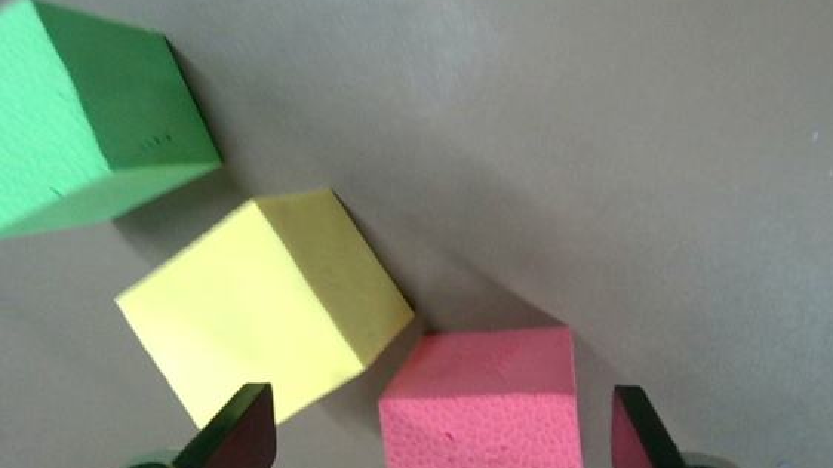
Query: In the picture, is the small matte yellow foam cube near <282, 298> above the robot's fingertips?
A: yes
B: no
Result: A
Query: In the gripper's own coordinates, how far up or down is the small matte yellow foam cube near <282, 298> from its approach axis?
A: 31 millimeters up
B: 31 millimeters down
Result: A
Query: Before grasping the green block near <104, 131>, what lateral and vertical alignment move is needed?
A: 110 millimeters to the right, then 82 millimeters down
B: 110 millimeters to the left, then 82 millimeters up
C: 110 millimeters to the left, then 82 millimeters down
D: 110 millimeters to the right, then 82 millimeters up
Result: B
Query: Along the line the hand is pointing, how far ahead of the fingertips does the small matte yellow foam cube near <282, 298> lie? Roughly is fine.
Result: 13 millimeters
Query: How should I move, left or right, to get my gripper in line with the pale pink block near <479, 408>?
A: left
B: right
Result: B
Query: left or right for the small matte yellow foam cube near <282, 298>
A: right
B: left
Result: B
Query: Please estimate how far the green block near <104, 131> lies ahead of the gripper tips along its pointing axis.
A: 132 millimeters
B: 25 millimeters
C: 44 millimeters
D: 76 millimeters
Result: B
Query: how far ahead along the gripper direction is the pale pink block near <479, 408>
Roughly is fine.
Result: 5 millimeters
